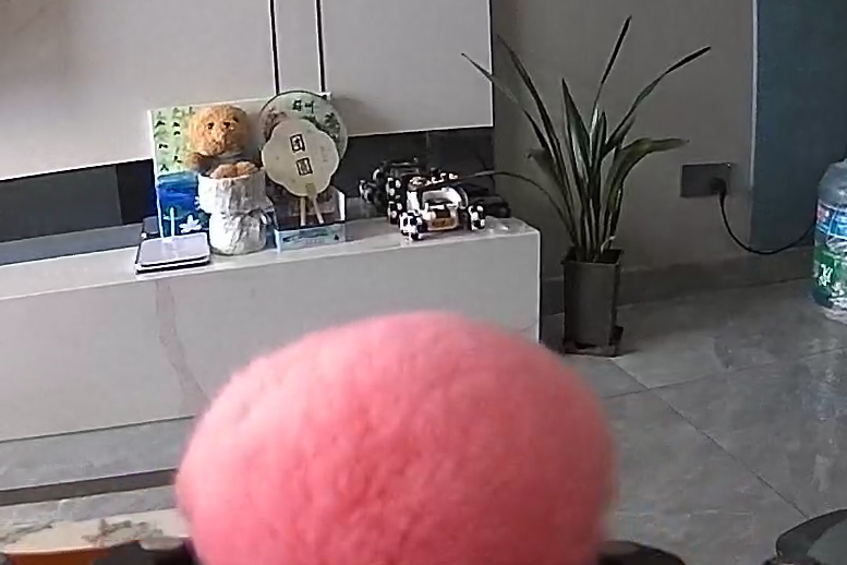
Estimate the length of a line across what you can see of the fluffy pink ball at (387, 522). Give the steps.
Physical span: about 4.9 cm
Endpoints: (188, 518), (603, 527)
Apparent span = sqrt((603 - 188)^2 + (527 - 518)^2) = 415 px
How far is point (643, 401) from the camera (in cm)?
155.7
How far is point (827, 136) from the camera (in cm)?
205.9
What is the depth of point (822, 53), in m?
1.97
